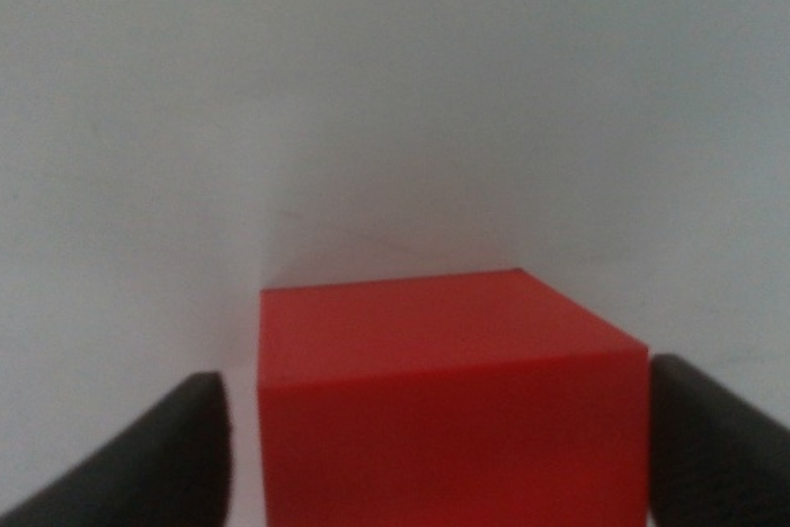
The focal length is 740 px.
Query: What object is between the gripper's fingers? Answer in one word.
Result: Block
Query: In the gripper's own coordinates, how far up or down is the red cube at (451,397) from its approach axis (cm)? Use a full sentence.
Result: Measured in the wrist cam image, the red cube at (451,397)'s vertical distance from the end effector's aim line is 1.6 cm up.
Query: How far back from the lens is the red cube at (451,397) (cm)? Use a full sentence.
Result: As far as I can tell, the red cube at (451,397) is 9.8 cm from the camera.
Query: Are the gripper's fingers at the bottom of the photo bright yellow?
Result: No, they're black.
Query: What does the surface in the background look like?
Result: It is a plain, pale grey or whitish surface with a few faint marks.
